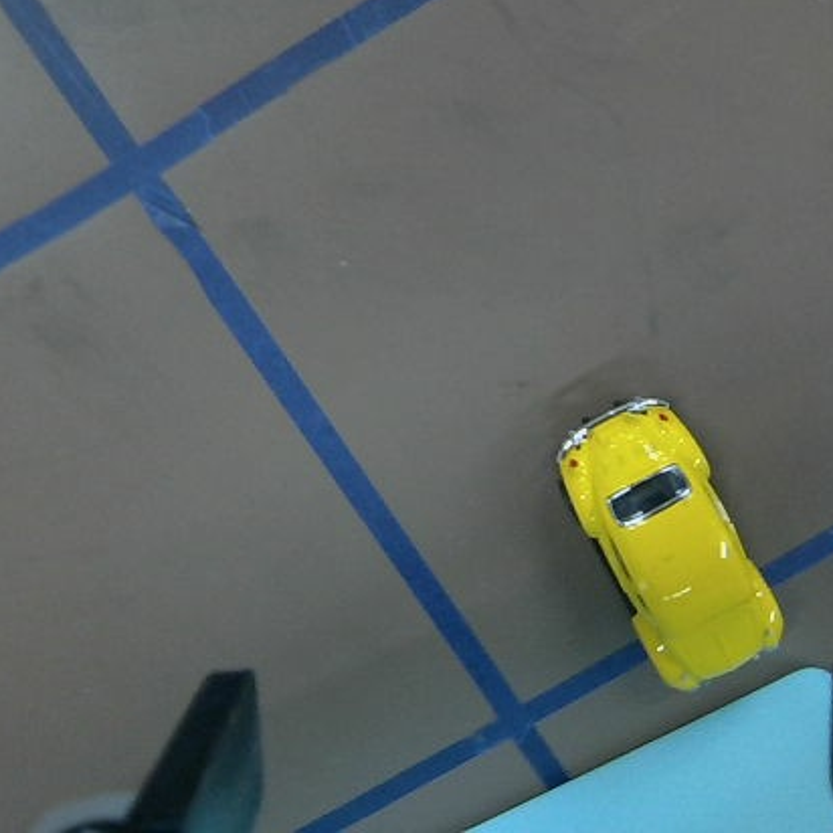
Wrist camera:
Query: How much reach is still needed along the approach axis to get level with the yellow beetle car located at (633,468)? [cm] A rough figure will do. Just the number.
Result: 14
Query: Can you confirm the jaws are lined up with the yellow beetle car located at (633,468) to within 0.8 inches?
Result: no
